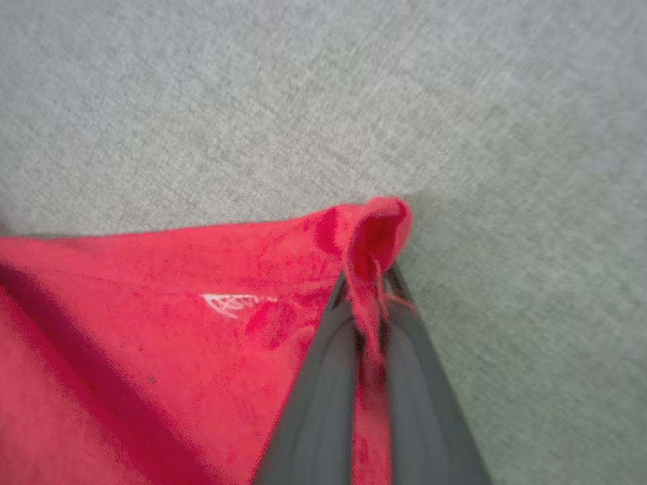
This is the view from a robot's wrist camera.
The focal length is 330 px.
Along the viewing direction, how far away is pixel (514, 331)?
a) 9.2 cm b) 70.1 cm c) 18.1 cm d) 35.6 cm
a)
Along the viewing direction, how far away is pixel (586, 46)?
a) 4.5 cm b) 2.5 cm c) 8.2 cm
c)
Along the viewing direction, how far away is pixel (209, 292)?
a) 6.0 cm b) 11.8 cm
b)
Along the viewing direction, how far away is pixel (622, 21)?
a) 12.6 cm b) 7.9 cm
b)
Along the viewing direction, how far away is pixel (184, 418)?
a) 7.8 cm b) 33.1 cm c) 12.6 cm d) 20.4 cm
c)
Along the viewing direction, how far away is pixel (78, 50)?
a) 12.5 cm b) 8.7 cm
a)
